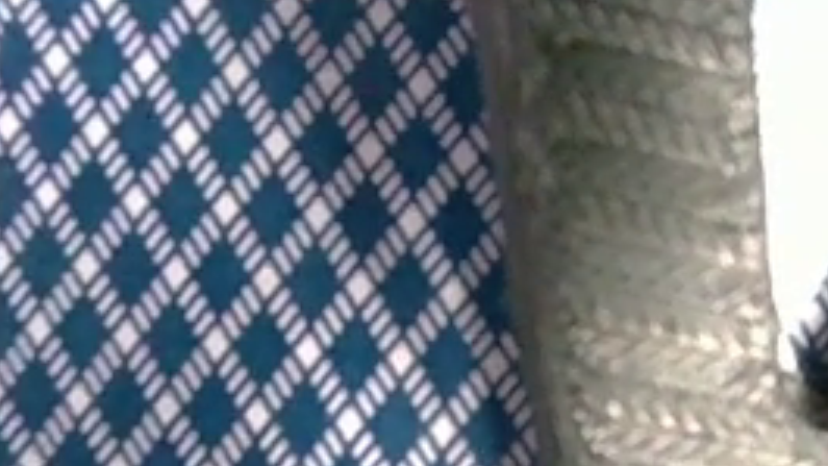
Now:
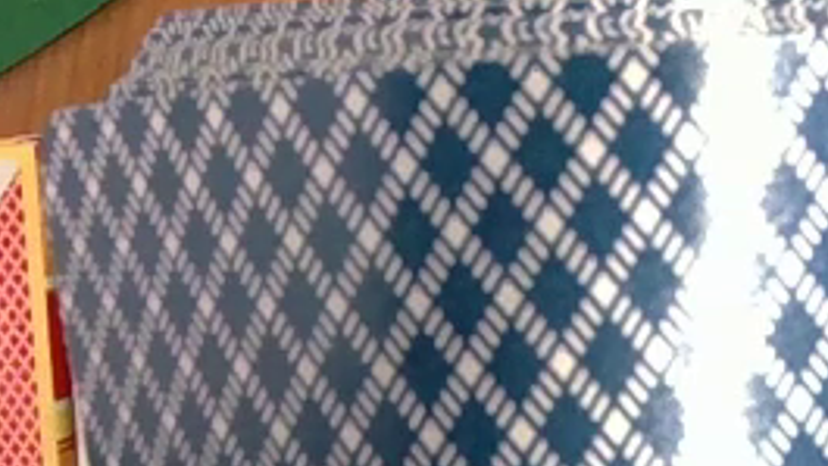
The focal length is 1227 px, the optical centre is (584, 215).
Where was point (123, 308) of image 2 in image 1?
moved
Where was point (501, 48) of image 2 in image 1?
moved
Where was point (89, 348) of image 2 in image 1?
moved
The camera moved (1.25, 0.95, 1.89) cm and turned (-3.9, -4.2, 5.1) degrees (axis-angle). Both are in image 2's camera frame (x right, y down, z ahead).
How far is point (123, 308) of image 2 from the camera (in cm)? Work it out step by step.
Same point in image 1: it moved, so can't triangulate
Depth by eye ~ 6.7 cm
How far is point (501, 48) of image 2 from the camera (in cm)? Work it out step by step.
Same point in image 1: it moved, so can't triangulate
Depth by eye ~ 5.4 cm
